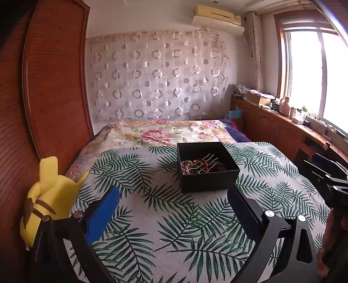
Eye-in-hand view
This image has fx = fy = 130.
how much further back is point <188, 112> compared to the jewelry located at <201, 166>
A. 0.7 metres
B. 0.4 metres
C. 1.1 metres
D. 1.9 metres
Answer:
D
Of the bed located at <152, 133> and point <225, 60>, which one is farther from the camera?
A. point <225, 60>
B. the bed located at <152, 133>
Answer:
A
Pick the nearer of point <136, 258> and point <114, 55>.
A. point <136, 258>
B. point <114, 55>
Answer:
A
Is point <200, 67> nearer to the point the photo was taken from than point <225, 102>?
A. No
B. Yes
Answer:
B
